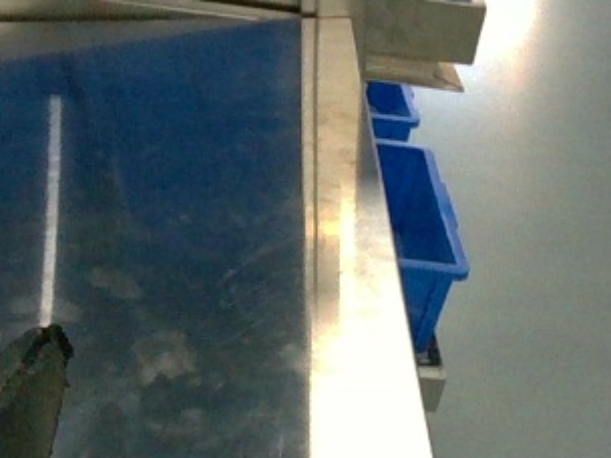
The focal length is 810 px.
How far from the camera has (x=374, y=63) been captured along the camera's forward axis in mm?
901

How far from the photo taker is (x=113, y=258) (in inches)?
18.61

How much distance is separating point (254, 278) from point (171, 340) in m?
0.063

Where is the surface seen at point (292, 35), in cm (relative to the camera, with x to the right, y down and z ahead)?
(-1.3, -18.5, 75.3)

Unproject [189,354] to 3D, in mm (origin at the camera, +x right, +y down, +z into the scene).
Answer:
(-58, 62, 406)

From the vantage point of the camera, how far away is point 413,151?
1.375 meters

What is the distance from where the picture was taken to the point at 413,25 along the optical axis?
2.788 ft

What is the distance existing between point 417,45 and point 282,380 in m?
0.560

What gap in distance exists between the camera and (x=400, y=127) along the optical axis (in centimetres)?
151.4

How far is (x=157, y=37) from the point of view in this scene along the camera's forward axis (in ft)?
2.471

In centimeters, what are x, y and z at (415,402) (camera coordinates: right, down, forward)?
(5.1, 8.0, 38.0)

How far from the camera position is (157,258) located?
472 millimetres

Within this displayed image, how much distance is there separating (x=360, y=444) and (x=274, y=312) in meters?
0.097

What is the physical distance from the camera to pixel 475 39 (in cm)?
85.5

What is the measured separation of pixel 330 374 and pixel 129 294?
0.407ft

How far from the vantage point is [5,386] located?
8.9 cm
